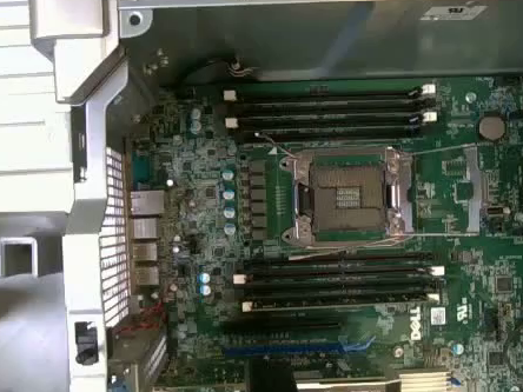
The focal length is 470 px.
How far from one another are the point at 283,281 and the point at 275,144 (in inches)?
4.13

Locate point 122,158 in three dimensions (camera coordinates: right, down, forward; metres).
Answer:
(-0.089, -0.024, 0.292)

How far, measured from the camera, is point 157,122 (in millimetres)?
360

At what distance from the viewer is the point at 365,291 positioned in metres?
0.353

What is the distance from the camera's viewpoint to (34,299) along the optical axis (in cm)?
35.5

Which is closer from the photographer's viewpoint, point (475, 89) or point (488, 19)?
point (488, 19)

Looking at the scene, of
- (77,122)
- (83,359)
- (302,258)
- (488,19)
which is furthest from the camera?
(302,258)

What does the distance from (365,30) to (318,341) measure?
8.81 inches

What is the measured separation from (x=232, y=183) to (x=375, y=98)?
12.7 centimetres

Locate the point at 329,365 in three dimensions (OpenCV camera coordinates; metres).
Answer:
(0.046, 0.115, 0.309)

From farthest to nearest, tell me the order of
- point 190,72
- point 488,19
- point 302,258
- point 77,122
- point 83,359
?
point 302,258, point 190,72, point 488,19, point 77,122, point 83,359

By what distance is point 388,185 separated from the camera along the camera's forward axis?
365 mm

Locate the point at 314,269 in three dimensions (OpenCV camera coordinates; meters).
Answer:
(0.040, 0.057, 0.354)

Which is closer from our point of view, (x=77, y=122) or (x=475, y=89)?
(x=77, y=122)

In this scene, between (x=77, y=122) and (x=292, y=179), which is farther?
(x=292, y=179)

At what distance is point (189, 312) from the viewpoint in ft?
1.151

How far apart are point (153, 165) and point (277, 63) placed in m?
0.119

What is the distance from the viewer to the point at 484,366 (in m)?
0.364

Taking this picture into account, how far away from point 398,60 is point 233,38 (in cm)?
13.1

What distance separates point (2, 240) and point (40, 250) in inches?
1.05

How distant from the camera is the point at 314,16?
242mm

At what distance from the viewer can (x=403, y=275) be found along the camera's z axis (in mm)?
354

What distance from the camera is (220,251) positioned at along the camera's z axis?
0.355 m
